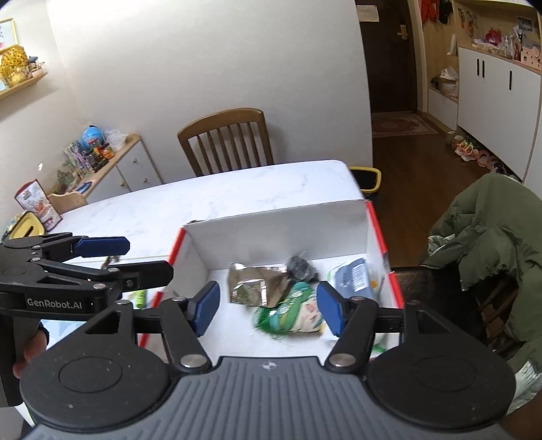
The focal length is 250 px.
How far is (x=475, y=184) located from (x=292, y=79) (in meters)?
0.951

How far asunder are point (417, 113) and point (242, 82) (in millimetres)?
2412

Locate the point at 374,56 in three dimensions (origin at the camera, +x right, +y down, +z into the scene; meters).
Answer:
(1.133, -1.804, 2.079)

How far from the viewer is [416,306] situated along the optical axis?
3.12 inches

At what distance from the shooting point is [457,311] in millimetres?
516

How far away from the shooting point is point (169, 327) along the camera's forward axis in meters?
0.072

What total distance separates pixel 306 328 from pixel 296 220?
0.148 m

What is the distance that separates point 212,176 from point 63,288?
0.635 meters

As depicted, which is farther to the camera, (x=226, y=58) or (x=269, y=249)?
(x=226, y=58)

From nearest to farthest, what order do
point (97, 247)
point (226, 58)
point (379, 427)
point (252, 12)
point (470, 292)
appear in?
1. point (379, 427)
2. point (97, 247)
3. point (470, 292)
4. point (252, 12)
5. point (226, 58)

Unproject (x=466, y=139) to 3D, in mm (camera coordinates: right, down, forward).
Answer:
(1778, -775, 1659)

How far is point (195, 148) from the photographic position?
4.092 ft

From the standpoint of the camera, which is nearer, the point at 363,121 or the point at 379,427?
the point at 379,427

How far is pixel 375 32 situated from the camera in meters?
1.897

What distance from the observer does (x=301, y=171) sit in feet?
2.004

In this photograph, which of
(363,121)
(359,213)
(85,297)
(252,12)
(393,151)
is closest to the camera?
(85,297)

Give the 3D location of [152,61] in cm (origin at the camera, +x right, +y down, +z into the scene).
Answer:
(-59.4, -84.8, 99.8)

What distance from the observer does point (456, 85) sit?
1.610 meters

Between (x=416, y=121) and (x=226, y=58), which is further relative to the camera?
(x=416, y=121)

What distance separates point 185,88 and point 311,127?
692 millimetres

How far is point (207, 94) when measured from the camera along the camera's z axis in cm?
114.3

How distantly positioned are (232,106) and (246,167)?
0.335 metres

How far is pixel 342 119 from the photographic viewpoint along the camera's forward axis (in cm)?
121.0
